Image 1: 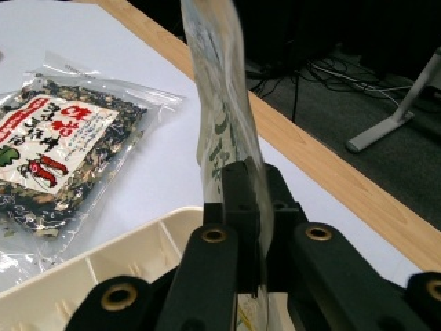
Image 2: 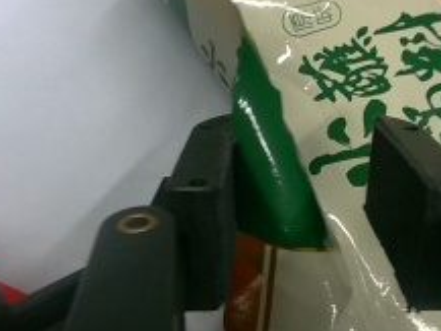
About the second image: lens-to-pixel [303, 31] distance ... 0.11 metres
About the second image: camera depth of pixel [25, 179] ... 0.12 metres
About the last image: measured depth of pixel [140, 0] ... 0.13 metres
